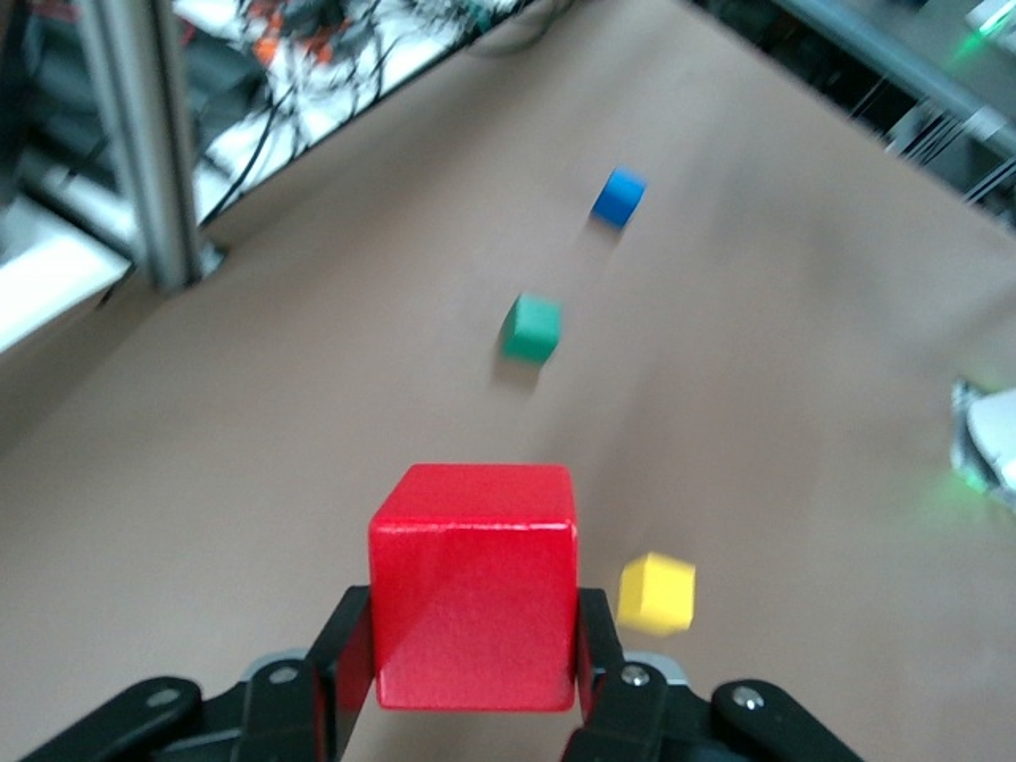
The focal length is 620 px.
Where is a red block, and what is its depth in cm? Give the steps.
Position in the image: (473, 580)
Edge pixels: (370, 588), (577, 588)
Span in the image = 577 - 370 = 207 px
True span: about 4.8 cm
Depth = focal length * true span / span in the image = 620 * 4.8 / 207 = 14.4 cm
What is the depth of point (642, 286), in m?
0.81
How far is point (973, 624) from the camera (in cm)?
72.1
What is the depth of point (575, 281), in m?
0.77
